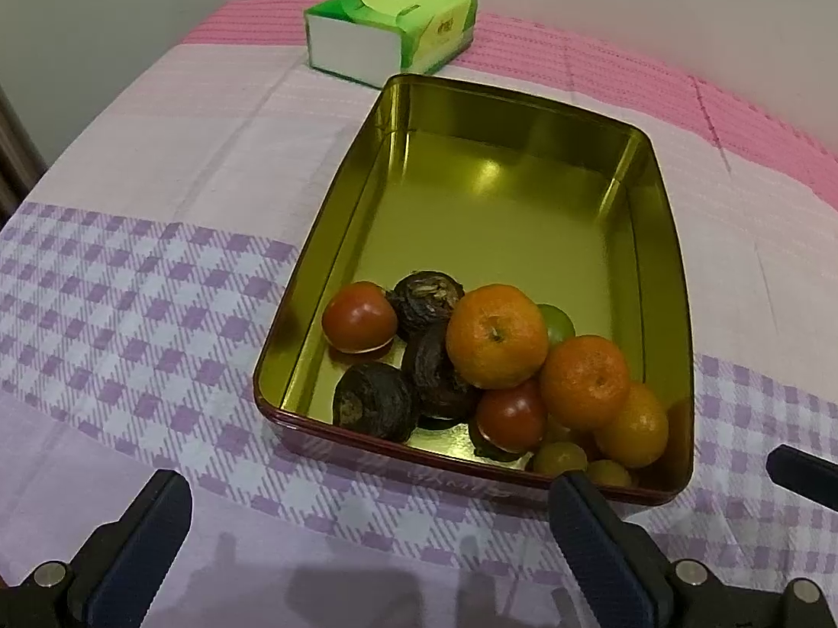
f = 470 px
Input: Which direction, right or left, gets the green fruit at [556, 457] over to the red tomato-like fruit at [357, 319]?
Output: Left
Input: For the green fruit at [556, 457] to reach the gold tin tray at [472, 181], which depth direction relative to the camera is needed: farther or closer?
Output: Farther
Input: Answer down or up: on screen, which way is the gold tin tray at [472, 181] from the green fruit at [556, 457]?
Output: Up
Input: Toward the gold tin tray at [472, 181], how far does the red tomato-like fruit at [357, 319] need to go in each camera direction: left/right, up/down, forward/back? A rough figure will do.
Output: Right 7 centimetres, up 9 centimetres, forward 7 centimetres
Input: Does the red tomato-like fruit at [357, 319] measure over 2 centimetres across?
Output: Yes
